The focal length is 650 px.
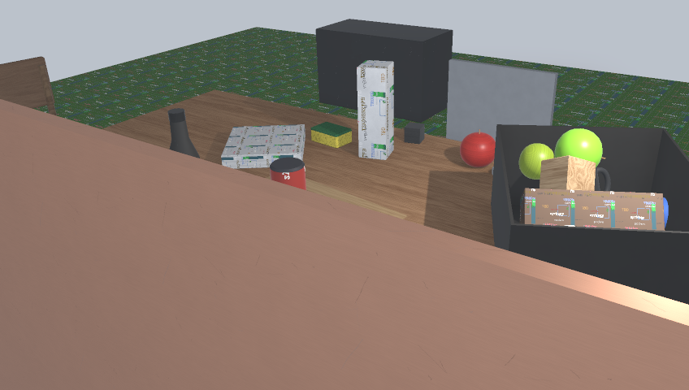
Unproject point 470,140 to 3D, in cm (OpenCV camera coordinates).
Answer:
(27.9, -12.0, 143.7)

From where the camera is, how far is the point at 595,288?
0.372 m

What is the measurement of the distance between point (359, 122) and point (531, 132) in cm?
43.0

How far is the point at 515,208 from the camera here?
127.9 cm

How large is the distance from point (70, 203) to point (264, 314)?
283 millimetres

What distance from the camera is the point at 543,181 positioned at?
1048mm

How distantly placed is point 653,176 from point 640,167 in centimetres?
3.1

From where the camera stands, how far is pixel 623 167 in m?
1.223

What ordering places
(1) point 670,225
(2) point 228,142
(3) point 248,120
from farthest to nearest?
1. (3) point 248,120
2. (2) point 228,142
3. (1) point 670,225

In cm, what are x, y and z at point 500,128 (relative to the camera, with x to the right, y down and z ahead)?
(29.7, -12.6, 122.8)

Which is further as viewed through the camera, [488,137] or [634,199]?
[488,137]

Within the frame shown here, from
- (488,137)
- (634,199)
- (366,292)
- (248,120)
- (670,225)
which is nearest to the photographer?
(366,292)

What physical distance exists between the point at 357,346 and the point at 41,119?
0.421 m

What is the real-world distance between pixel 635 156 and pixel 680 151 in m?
0.127

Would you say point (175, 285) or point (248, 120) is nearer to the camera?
point (175, 285)

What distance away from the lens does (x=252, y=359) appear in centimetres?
60.2

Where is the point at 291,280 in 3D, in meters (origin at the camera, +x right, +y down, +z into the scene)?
(-0.043, 0.069, 0.523)

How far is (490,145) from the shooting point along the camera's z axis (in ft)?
4.687

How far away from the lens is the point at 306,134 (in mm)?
1699

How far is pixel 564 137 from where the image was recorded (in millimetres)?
1112

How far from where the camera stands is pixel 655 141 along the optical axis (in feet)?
3.911

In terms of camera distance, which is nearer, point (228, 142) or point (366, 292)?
point (366, 292)

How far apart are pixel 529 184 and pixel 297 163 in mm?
454
